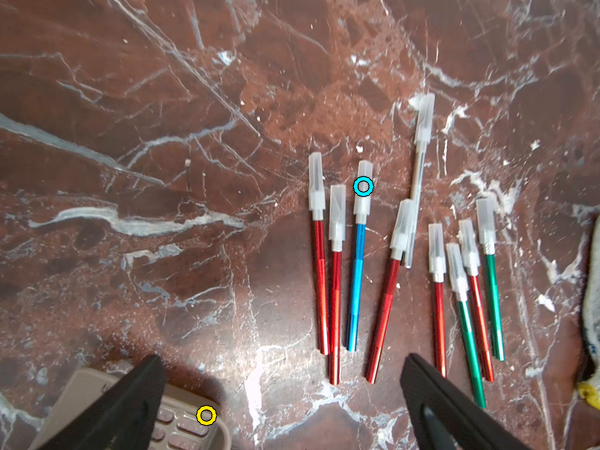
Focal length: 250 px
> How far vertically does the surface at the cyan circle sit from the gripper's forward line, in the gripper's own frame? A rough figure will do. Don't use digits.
twenty-two millimetres up
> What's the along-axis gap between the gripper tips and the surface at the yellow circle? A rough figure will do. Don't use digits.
twenty-four millimetres
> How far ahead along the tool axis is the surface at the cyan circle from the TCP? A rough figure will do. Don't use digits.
one hundred twenty-nine millimetres
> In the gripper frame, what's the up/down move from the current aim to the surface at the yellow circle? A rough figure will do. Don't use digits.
seventy-four millimetres down
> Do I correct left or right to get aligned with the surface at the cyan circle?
right
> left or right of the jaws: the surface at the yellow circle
left
